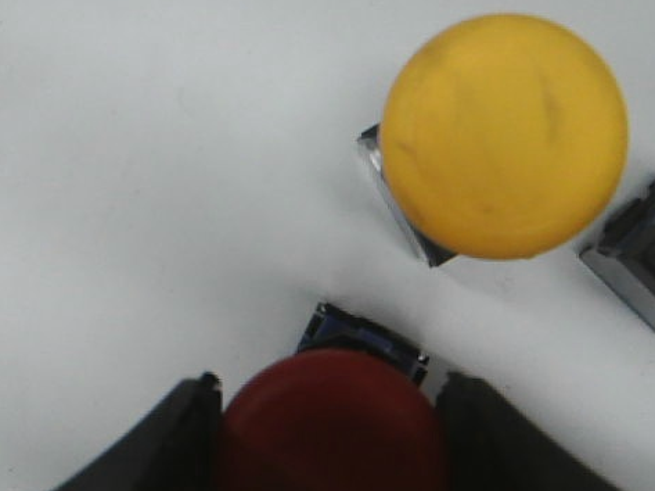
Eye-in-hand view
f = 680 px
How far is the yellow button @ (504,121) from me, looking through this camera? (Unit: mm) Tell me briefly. Depth: 106 mm.
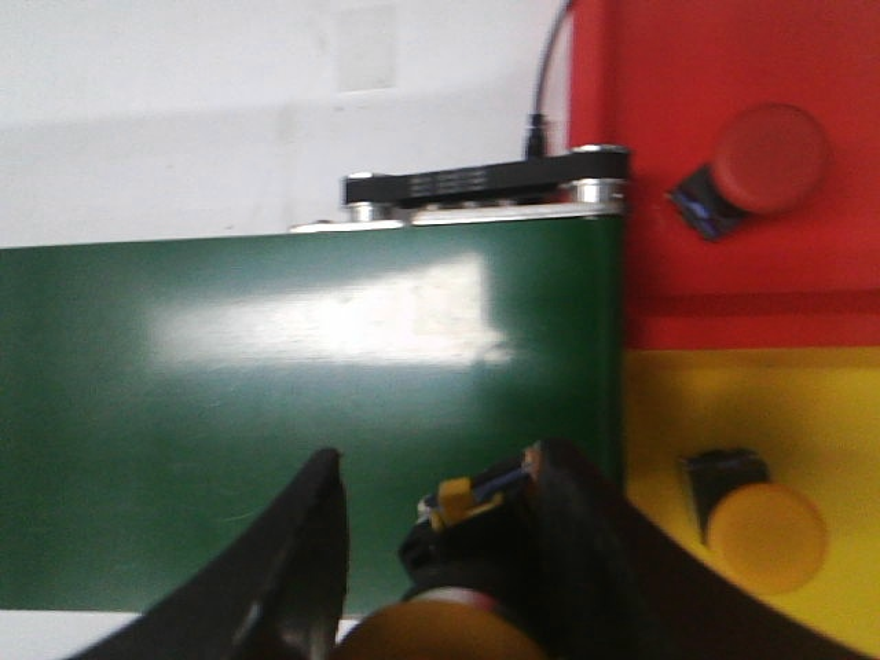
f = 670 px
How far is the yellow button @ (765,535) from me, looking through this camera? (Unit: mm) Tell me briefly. Depth: 227 mm.
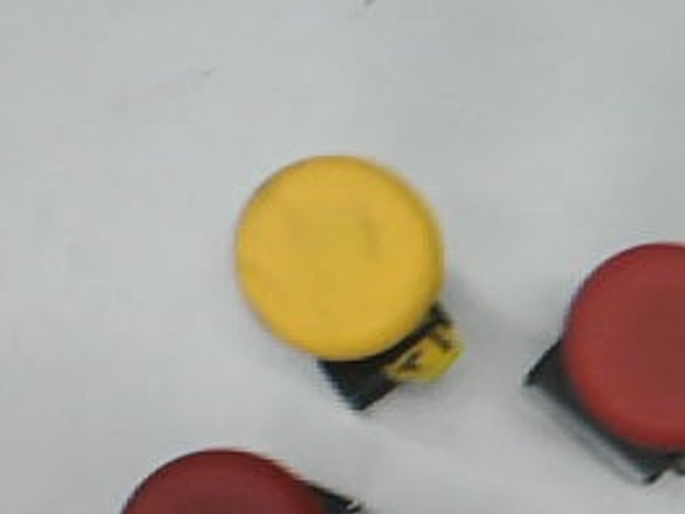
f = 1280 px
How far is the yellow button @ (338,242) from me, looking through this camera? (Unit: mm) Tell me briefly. Depth: 231 mm.
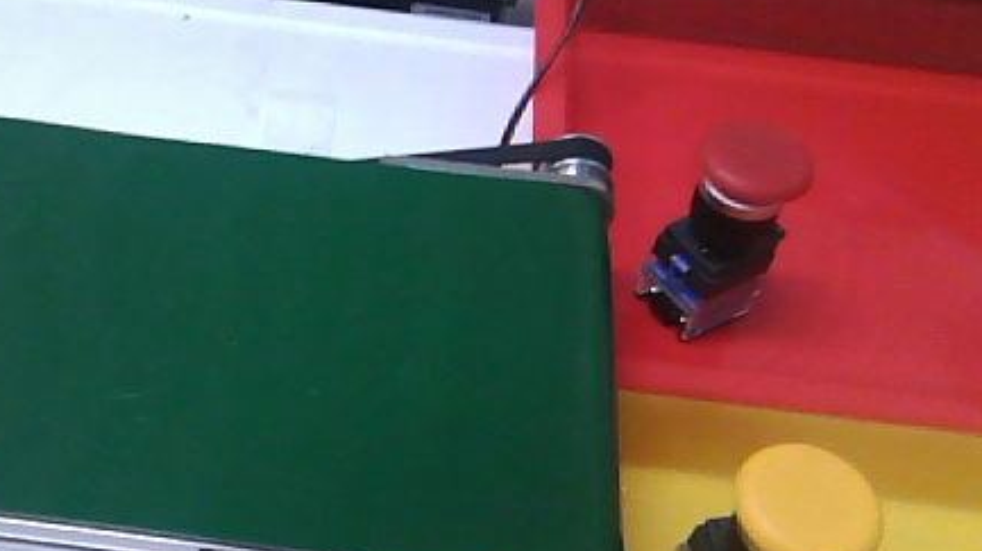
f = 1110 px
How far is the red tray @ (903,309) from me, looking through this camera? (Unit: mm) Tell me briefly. Depth: 430 mm.
